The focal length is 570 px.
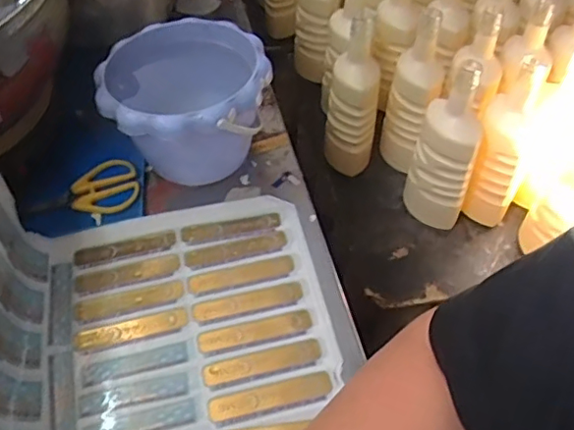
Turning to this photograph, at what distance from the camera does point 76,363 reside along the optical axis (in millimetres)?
460

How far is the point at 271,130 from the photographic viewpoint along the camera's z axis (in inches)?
24.62

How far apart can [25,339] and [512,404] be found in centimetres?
36.8

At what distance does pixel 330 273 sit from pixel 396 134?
44.8 cm

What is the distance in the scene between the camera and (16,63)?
44.8 cm

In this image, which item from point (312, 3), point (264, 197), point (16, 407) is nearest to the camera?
point (16, 407)

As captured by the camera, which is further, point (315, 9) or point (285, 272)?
point (315, 9)

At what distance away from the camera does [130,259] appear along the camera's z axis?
52.2 cm

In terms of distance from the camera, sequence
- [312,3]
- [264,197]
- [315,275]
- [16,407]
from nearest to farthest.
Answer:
1. [16,407]
2. [315,275]
3. [264,197]
4. [312,3]

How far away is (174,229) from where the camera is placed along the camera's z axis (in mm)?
539

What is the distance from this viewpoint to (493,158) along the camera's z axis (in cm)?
75.8

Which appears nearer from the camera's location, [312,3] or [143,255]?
[143,255]

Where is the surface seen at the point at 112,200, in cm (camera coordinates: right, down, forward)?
(-17.1, -1.4, 55.6)

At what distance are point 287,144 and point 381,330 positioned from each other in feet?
1.26

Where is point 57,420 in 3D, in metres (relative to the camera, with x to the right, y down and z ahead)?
(-0.173, 0.155, 0.428)

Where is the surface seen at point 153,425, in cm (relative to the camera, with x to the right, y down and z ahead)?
(-10.0, 15.8, 42.6)

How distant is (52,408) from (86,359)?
0.04 metres

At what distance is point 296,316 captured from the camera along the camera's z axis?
1.560 feet

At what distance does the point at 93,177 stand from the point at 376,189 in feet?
1.60

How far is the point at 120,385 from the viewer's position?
448 millimetres

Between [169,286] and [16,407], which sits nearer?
[16,407]

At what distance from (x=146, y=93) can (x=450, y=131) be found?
377mm

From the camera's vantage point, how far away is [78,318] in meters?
0.48
